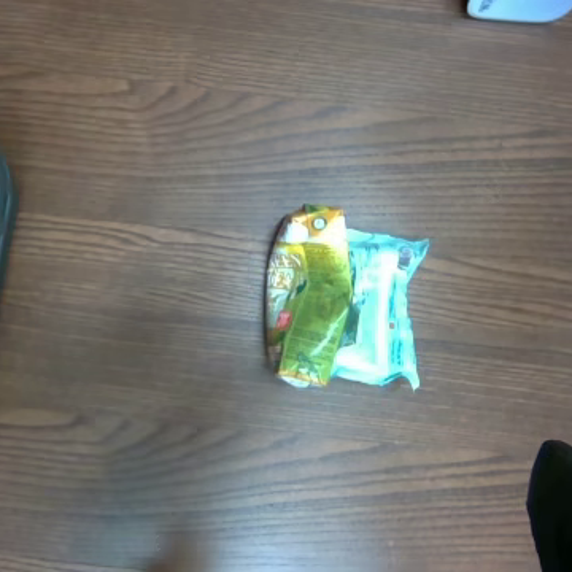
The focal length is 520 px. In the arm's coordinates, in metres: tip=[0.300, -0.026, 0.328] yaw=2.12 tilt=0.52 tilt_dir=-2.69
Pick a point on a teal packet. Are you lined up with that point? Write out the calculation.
Teal packet: pixel (377, 355)
Spot straight below the gripper: (226, 353)
Gap right in the picture: about 0.117 m
Gap up in the picture: about 0.001 m
Picture right, in the arm's axes = (cos(yaw), sin(yaw)) = (cos(2.12), sin(2.12)) = (-0.522, 0.853)
Picture up, in the arm's axes = (-sin(yaw), cos(yaw)) = (-0.853, -0.522)
Move = gap right * picture right + gap up * picture up = 0.117 * (-0.522, 0.853) + 0.001 * (-0.853, -0.522) = (-0.062, 0.099) m
New position = tip + move = (0.300, -0.026) + (-0.062, 0.099) = (0.238, 0.073) m
Distance to move = sqrt((-0.062)^2 + 0.099^2) = 0.117 m
Lined up (within 0.02 m)? 0.117 >= 0.02, so no
